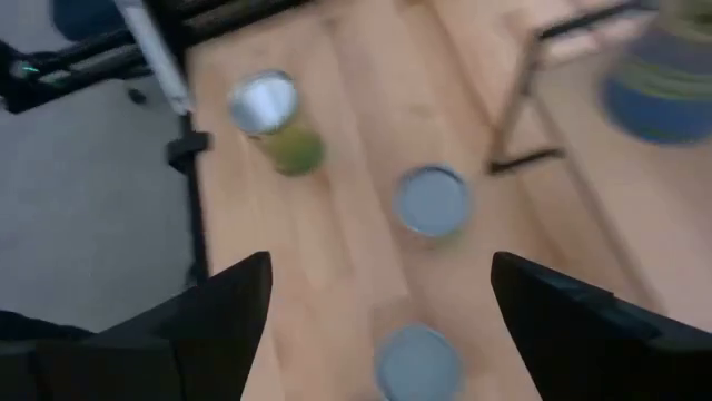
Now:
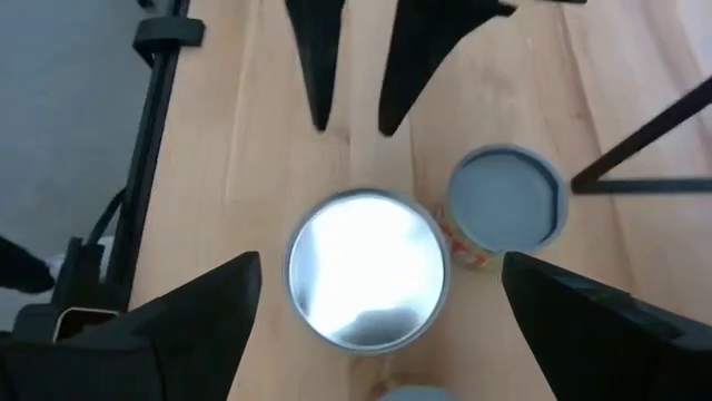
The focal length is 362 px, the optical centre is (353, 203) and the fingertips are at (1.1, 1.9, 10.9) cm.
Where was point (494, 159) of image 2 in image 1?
[420, 178]
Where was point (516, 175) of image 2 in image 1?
[437, 183]
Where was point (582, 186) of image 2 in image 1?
[495, 165]
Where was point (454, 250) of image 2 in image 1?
[411, 240]
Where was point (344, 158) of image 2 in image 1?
[331, 204]
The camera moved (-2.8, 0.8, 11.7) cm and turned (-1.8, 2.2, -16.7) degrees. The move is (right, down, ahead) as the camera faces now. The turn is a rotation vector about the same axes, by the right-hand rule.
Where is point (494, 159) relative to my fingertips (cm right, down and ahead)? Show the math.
In image 1: (420, 178)
Lens distortion: small
Without the rotation = (420, 178) rotated by (1.8, -2.2, 16.7) degrees = (412, 185)
Shift in x = 412 - 494 = -82 px
Pixels from centre = 412 - 353 = 59 px
Depth = (focal length * move right - pixels from centre * move ahead) / shift = (362 * (-2.8) - 59 * 11.7) / (-82) = (-1013.6 - 690.3) / (-82) = -1703.9 / (-82) = 20.8 cm
Right of the camera = (x - centre x) * depth / focal length = (494 - 353) * 20.8 / 362 = 8.1 cm
Down from the camera = (y - centre y) * depth / focal length = (159 - 203) * 20.8 / 362 = -2.5 cm
From the fingertips = (right, down, depth) - fingertips = (8.1, -2.5, 20.8) - (1.1, 1.9, 10.9) = (7.0, -4.4, 9.9) cm
Between the fingers? no
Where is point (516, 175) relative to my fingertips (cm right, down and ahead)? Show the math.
In image 1: (437, 183)
Lens distortion: small
Without the rotation = (437, 183) rotated by (1.8, -2.2, 16.7) degrees = (427, 195)
Shift in x = 427 - 516 = -89 px
Pixels from centre = 427 - 353 = 74 px
Depth = (focal length * move right - pixels from centre * move ahead) / shift = (362 * (-2.8) - 74 * 11.7) / (-89) = (-1013.6 - 865.8) / (-89) = -1879.4 / (-89) = 21.1 cm
Right of the camera = (x - centre x) * depth / focal length = (516 - 353) * 21.1 / 362 = 9.5 cm
Down from the camera = (y - centre y) * depth / focal length = (175 - 203) * 21.1 / 362 = -1.6 cm
From the fingertips = (right, down, depth) - fingertips = (9.5, -1.6, 21.1) - (1.1, 1.9, 10.9) = (8.4, -3.5, 10.2) cm
Between the fingers? no
